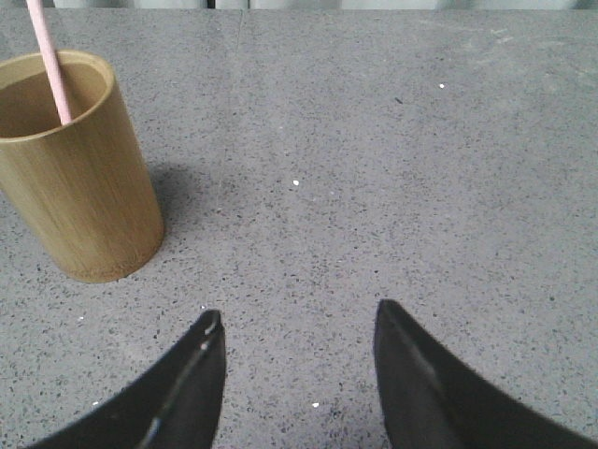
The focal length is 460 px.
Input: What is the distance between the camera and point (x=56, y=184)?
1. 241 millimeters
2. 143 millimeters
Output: 1. 241 millimeters
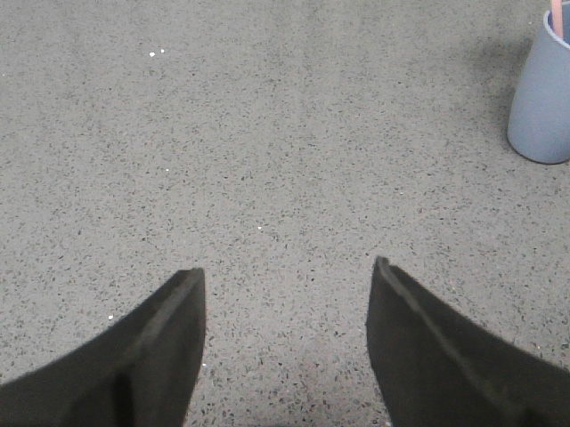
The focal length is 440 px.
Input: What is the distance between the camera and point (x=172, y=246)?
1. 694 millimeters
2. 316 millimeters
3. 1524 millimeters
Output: 2. 316 millimeters
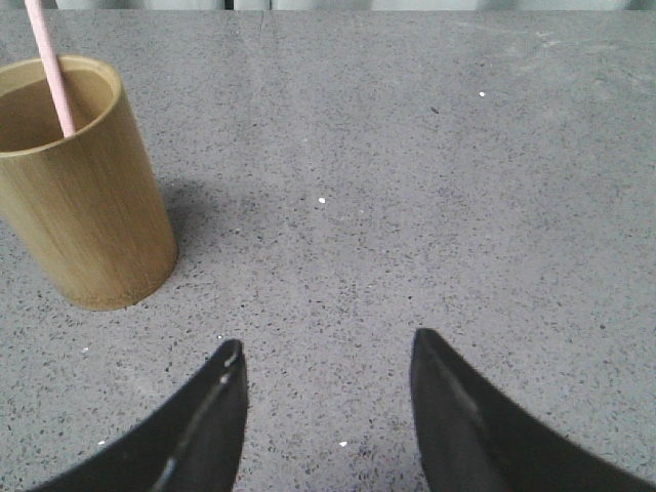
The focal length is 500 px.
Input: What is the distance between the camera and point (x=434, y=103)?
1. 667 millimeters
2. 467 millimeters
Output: 2. 467 millimeters
